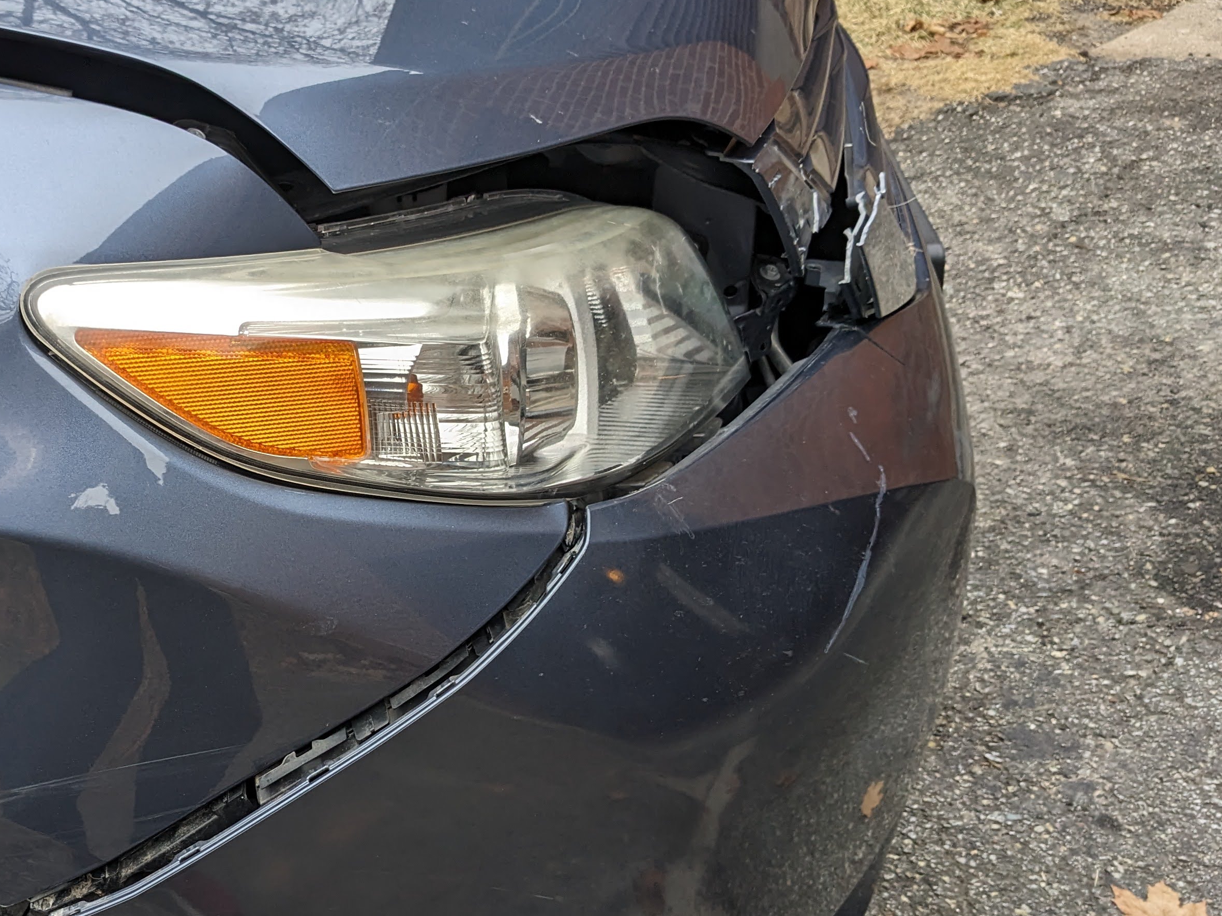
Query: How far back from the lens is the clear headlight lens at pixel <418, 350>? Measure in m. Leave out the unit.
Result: 1.35
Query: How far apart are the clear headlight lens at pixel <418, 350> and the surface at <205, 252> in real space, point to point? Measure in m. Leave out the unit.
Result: 0.14
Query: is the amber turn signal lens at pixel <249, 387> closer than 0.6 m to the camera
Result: No
